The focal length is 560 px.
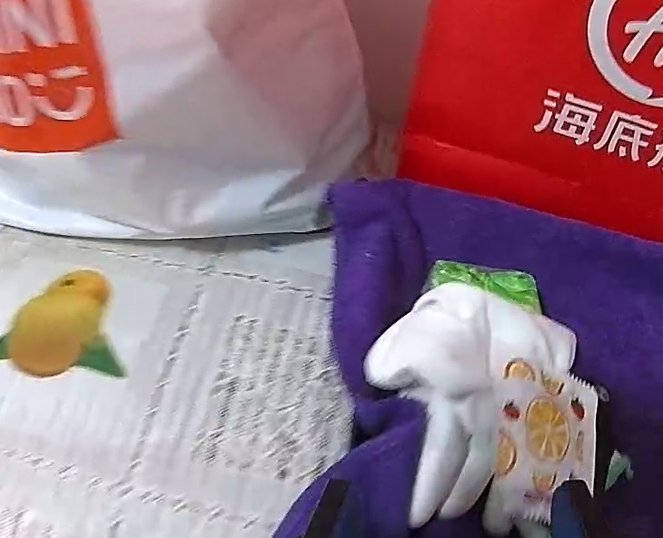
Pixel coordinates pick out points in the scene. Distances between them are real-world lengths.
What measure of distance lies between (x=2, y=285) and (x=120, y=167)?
112 mm

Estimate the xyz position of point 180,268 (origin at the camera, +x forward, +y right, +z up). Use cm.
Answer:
(28.7, -8.0, 0.2)

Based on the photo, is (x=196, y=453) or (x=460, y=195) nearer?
(x=196, y=453)

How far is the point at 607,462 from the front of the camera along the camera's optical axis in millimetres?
213

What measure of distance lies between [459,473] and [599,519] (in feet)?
0.352

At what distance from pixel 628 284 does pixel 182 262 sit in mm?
250

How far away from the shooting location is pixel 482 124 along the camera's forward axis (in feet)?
0.928

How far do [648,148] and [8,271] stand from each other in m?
0.357

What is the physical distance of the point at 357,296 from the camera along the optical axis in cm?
24.1

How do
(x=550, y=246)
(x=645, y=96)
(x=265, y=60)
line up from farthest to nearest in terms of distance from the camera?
(x=550, y=246)
(x=645, y=96)
(x=265, y=60)

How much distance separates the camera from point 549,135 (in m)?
0.274

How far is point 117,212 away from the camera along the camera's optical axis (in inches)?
10.33

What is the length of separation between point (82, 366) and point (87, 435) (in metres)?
0.036

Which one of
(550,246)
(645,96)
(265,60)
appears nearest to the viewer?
(265,60)

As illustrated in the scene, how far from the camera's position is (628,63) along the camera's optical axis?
0.231m

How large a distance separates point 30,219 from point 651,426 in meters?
0.354

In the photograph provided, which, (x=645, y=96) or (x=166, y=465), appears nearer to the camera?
(x=166, y=465)

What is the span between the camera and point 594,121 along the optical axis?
259 mm

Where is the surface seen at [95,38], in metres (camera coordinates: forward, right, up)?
(0.181, -0.090, 0.086)

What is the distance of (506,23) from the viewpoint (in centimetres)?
23.9

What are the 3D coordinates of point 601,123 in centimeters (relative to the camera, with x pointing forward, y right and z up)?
(25.9, 13.5, 8.0)

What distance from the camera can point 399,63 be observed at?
35.0cm

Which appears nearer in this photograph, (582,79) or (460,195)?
(582,79)
